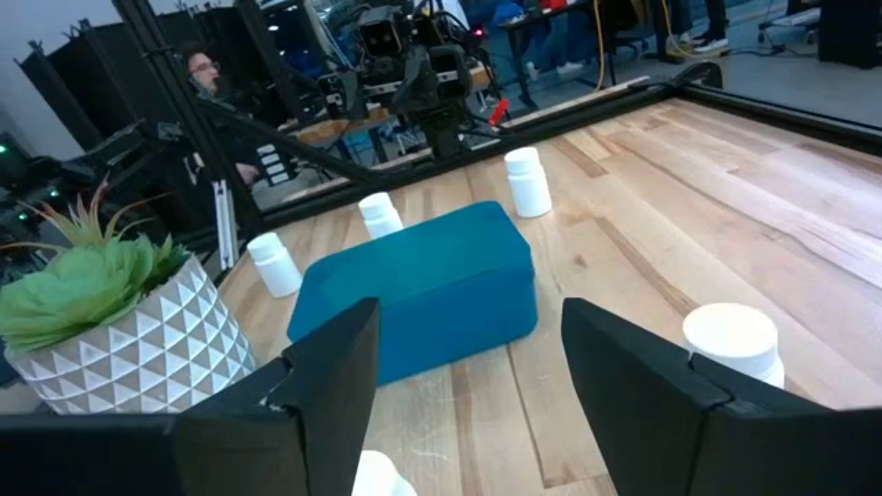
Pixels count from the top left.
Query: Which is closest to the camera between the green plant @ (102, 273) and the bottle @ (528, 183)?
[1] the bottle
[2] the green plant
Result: [2]
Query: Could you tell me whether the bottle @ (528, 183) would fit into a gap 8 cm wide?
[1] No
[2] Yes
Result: [2]
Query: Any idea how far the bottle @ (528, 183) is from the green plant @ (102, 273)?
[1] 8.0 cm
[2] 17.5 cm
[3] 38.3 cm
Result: [3]
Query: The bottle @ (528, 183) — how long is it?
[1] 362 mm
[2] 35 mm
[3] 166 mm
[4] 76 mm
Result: [4]
